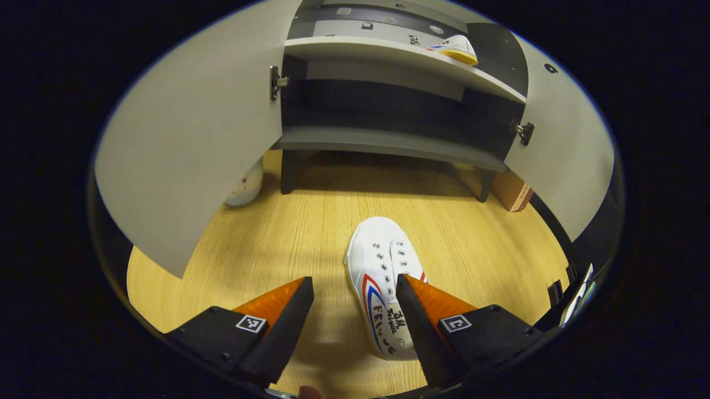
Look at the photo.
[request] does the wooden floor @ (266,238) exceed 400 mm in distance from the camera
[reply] No.
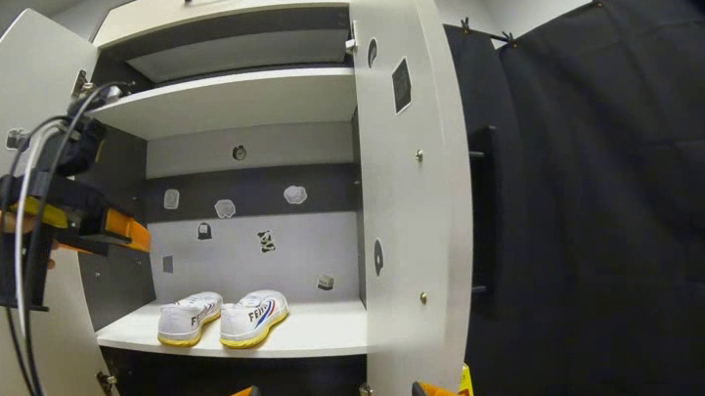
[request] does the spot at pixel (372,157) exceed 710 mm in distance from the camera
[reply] No.
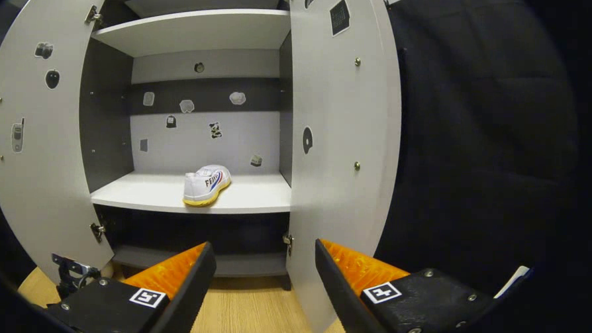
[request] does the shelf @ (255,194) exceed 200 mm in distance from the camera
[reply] Yes.
